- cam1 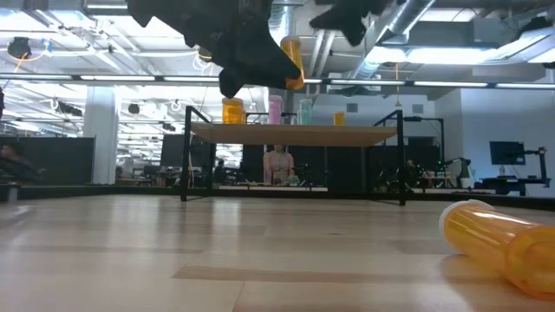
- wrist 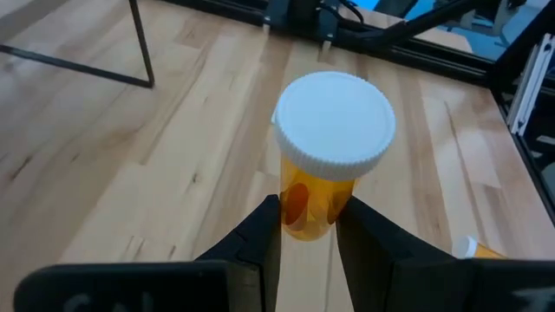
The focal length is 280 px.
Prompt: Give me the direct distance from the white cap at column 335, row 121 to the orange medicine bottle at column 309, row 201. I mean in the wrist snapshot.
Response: 2.7 cm

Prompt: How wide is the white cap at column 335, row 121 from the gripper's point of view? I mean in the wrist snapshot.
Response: 2.4 cm

